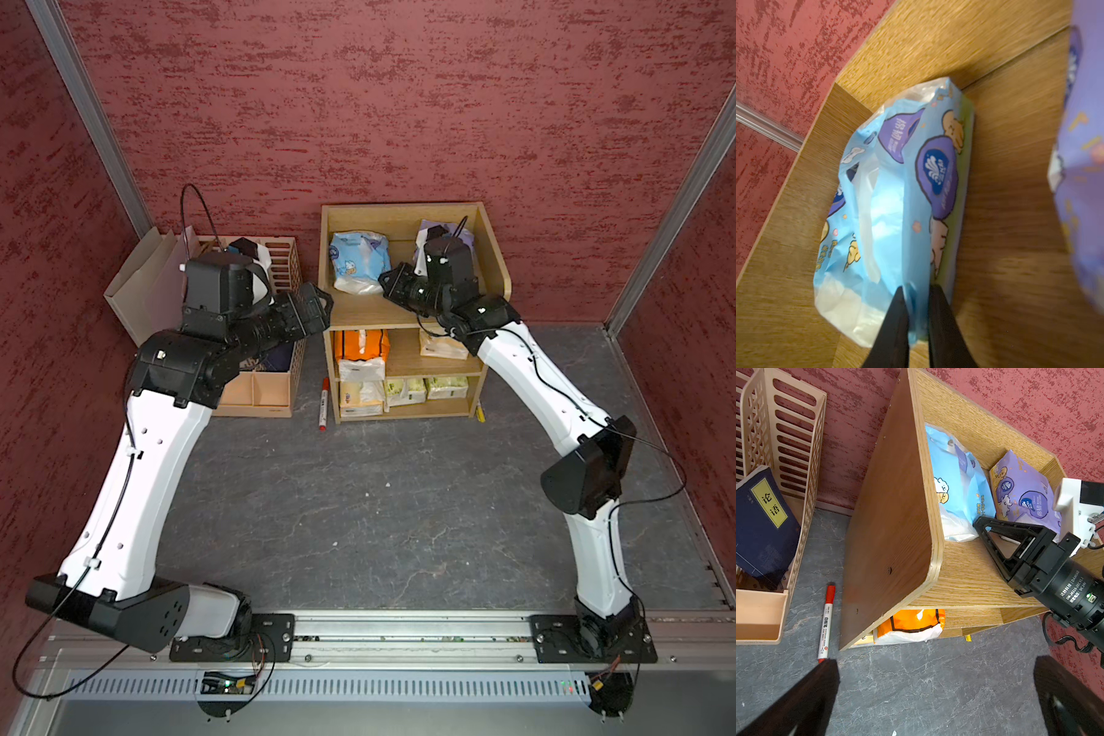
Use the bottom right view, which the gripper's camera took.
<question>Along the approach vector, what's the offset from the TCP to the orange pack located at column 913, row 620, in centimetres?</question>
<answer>15.1 cm</answer>
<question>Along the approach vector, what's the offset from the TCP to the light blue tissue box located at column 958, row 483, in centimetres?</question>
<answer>19.5 cm</answer>
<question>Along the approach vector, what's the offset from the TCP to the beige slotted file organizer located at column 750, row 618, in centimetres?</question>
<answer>21.8 cm</answer>
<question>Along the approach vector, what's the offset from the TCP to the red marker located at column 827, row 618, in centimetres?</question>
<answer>25.9 cm</answer>
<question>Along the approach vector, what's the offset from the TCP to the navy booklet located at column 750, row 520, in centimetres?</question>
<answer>25.8 cm</answer>
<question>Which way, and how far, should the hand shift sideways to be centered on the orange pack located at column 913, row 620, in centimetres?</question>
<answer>3.2 cm left</answer>
